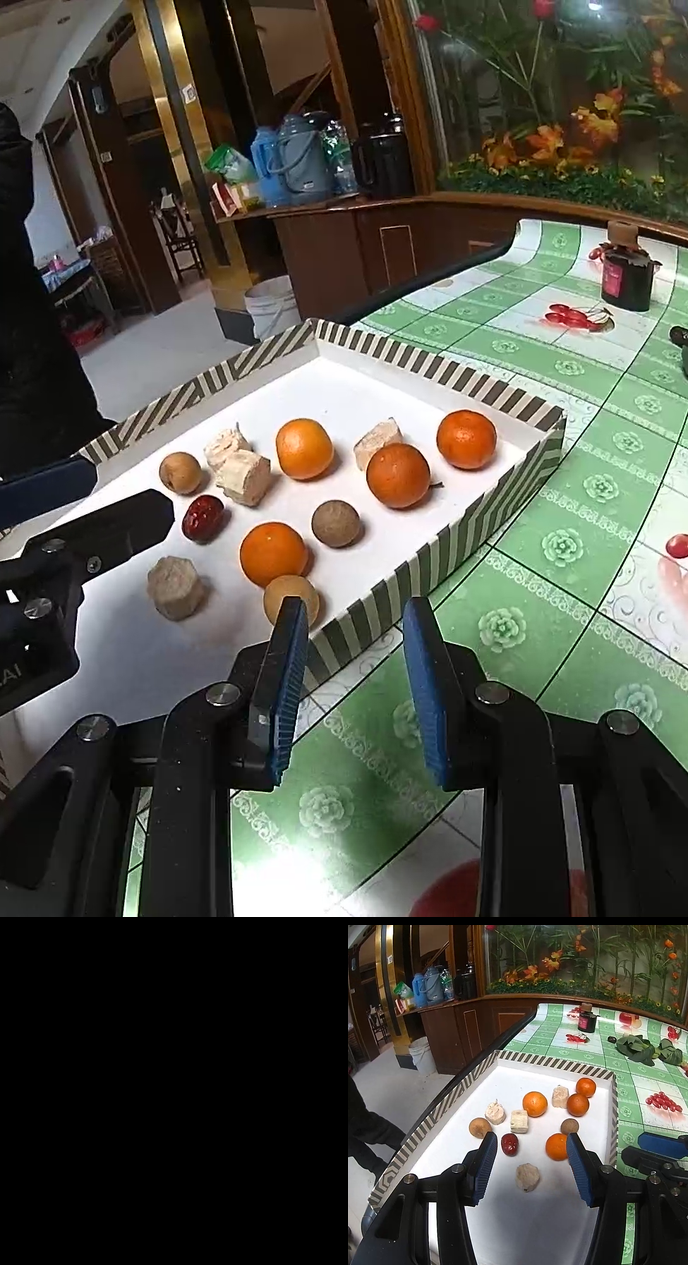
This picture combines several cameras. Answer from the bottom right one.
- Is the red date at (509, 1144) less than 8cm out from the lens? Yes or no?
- No
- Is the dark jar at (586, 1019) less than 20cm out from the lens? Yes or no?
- No
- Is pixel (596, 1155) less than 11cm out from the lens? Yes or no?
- Yes
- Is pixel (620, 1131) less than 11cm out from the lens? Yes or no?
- No
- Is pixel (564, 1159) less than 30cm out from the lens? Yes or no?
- Yes
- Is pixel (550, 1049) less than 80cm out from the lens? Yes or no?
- Yes
